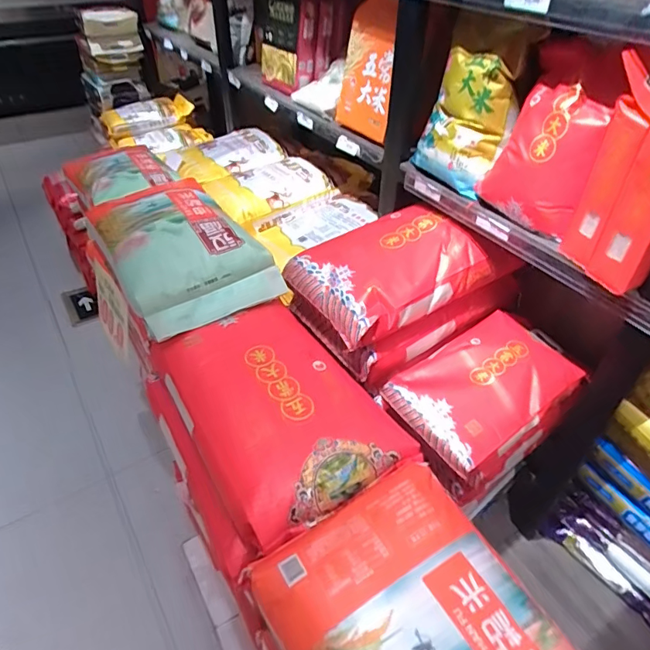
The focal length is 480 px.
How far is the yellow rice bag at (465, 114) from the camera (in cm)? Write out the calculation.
Edges: (495, 53), (446, 184)
Physical size ≈ 32.5 cm
Apparent size = √((495 − 446)² + (184 − 53)²) = 140 px
Depth = focal length × physical size / apparent size = 480 × 32.5 / 140 = 111.4 cm
